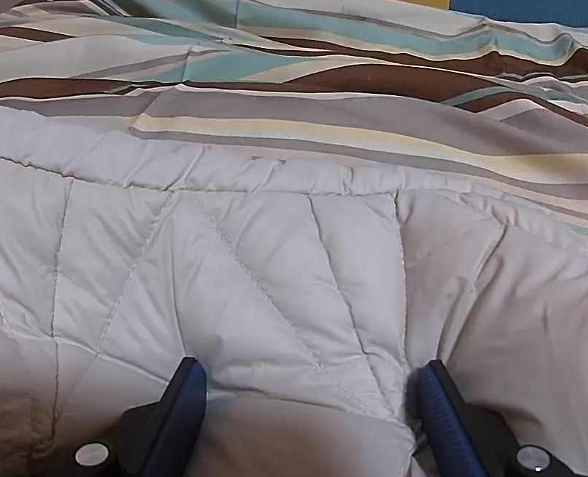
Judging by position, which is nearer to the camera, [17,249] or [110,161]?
[17,249]

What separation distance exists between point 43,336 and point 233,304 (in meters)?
0.05

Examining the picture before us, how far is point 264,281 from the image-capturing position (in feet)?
0.39

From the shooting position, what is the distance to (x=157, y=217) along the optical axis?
12.6cm

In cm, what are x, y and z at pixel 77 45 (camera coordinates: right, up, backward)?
(-23.5, 21.1, -41.1)

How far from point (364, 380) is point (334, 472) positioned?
27 mm

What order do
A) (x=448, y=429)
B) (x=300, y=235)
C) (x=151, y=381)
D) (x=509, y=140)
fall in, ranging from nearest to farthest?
(x=448, y=429), (x=151, y=381), (x=300, y=235), (x=509, y=140)

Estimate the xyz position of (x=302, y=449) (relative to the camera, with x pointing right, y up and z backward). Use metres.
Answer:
(0.002, -0.044, -0.086)

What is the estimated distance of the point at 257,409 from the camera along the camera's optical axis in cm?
9.7

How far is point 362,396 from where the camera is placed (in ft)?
0.33

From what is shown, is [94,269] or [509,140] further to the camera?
[509,140]

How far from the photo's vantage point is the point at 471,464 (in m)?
0.07

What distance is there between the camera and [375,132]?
26.0cm

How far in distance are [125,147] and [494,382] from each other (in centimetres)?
13.1

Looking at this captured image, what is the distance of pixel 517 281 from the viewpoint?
0.11 m

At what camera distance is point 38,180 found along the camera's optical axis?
12.4 cm

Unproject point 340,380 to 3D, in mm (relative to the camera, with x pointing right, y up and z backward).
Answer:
(11, -34, -102)

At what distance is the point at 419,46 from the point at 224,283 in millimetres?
705

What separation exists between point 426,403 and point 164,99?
10.22 inches

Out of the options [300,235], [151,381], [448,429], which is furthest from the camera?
[300,235]

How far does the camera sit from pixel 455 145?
0.814ft

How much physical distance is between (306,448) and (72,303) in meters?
0.07

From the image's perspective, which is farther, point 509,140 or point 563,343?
point 509,140
